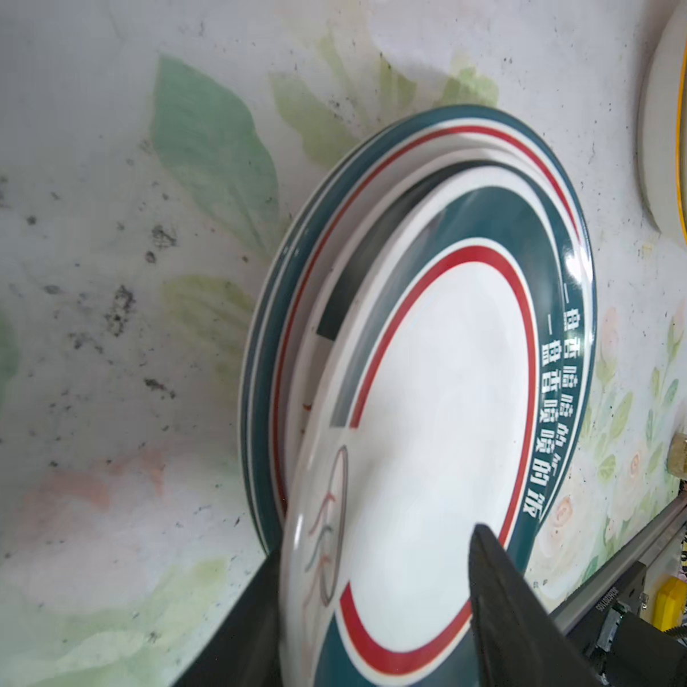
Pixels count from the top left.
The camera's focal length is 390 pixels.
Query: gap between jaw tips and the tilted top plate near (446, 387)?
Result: Roughly 5.8 centimetres
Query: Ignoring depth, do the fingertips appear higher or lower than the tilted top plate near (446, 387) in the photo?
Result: Lower
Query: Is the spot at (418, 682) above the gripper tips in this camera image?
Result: No
